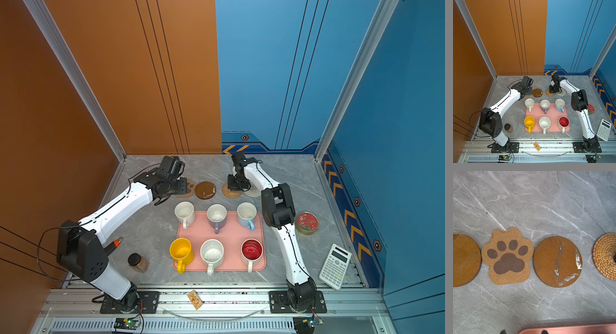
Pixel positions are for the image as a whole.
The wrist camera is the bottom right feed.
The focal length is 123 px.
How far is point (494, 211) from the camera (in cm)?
30.0
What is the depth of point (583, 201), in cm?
31.4
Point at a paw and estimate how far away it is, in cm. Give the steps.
Location: (507, 257)
Endpoints: (482, 259), (533, 252)
Span in pixels = sqrt((533 - 482)^2 + (259 - 252)^2) = 51 px
Real span ≈ 11.3 cm
Distance = focal length * real span / span in pixels = 123 * 11.3 / 51 = 27.3 cm
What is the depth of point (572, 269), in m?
0.268
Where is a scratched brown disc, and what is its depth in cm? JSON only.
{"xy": [556, 261], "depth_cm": 27.1}
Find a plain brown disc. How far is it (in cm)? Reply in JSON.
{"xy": [454, 260], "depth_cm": 26.4}
